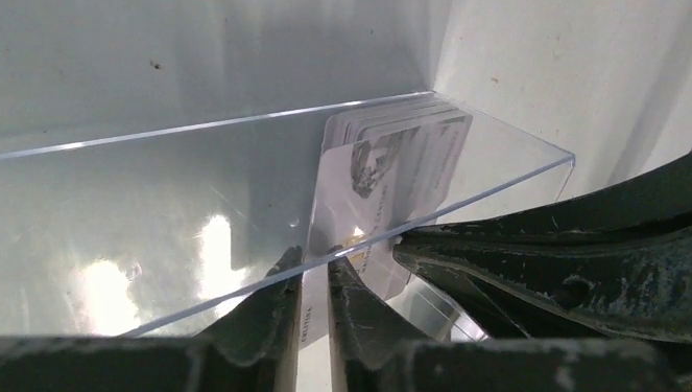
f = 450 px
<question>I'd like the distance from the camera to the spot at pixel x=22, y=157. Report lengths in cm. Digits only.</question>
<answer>9.9</answer>
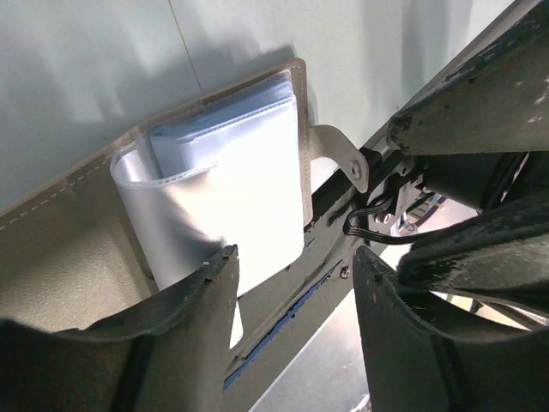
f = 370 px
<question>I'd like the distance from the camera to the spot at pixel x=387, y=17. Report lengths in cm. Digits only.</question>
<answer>20.7</answer>
